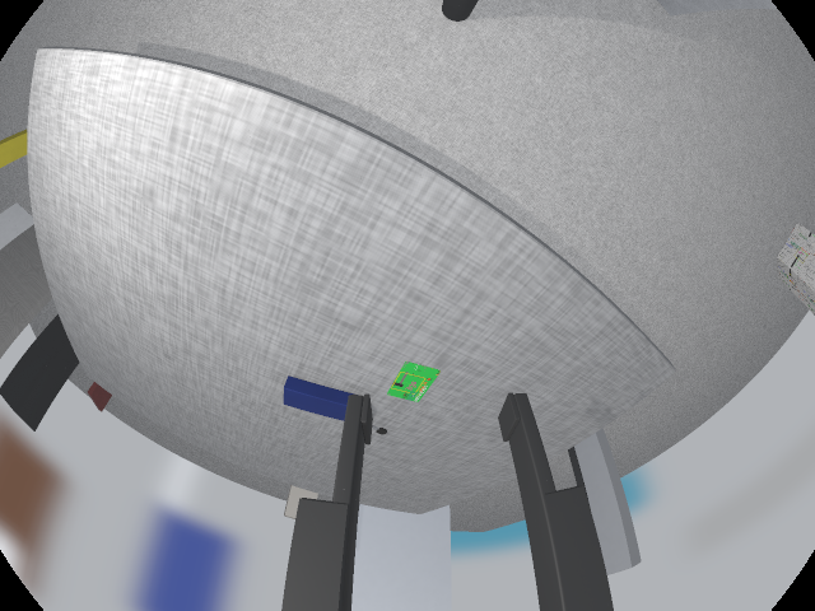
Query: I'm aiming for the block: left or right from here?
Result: left
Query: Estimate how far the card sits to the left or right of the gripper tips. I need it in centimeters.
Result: 0.6 left
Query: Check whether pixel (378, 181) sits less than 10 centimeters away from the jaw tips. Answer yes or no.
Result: No.
